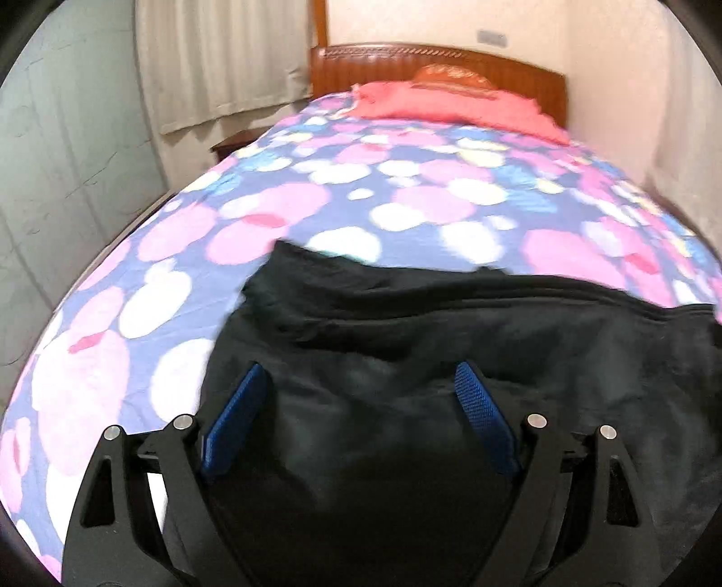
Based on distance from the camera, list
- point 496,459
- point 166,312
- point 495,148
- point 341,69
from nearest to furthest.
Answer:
point 496,459
point 166,312
point 495,148
point 341,69

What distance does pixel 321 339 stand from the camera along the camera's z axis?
0.17 meters

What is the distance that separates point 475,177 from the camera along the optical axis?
1.459ft

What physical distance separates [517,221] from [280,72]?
4.817ft

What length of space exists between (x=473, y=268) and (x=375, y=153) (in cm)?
40.1

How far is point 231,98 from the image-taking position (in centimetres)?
116.2

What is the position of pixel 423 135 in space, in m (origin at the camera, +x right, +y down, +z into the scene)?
(0.169, -0.434, 0.671)

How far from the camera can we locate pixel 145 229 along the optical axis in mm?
371

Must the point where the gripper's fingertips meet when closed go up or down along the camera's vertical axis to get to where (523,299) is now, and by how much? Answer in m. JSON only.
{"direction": "up", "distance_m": 0.031}

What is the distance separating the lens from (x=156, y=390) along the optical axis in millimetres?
168

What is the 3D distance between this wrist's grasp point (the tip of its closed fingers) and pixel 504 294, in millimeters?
104

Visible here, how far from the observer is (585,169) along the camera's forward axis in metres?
0.56

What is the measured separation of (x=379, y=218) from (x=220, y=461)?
31.6cm

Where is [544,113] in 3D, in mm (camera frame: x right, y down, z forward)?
(968, -950, 1010)

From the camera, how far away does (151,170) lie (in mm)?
1415

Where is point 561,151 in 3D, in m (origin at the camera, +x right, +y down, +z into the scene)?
(0.685, -0.489, 0.686)

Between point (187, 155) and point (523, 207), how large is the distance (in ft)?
6.68

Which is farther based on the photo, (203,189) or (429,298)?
(203,189)

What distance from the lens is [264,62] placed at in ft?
3.44

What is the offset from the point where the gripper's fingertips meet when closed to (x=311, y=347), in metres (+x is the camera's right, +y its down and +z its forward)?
(-0.031, -0.001, 0.038)

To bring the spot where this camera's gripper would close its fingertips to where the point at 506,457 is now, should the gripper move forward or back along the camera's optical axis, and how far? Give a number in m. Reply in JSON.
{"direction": "back", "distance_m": 0.070}

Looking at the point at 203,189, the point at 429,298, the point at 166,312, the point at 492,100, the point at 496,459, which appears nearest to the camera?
the point at 496,459

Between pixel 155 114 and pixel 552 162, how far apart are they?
219.3 cm

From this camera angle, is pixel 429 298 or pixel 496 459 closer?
pixel 496 459

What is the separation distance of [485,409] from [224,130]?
1.90 meters

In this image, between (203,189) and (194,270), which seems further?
(203,189)

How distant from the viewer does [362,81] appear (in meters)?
1.11
